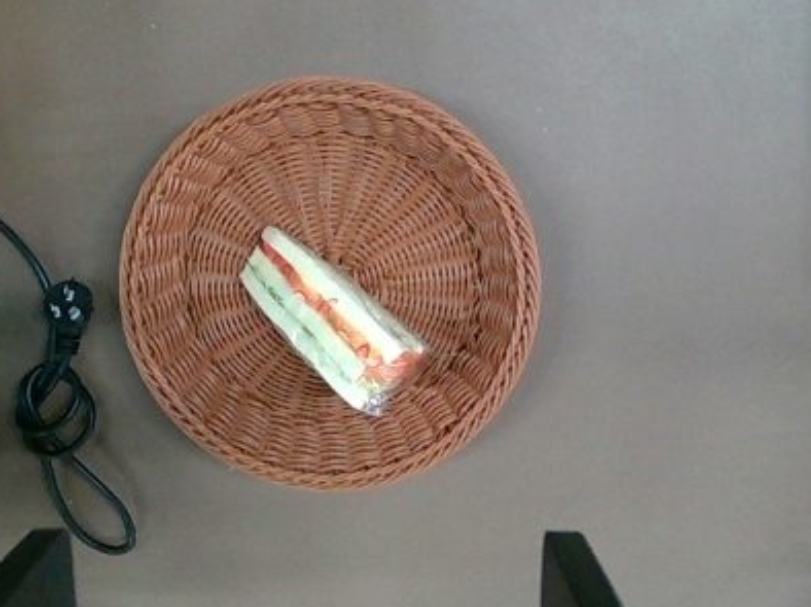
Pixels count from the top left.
aim check on the woven basket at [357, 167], tolerance 4cm
Answer yes or no.
no
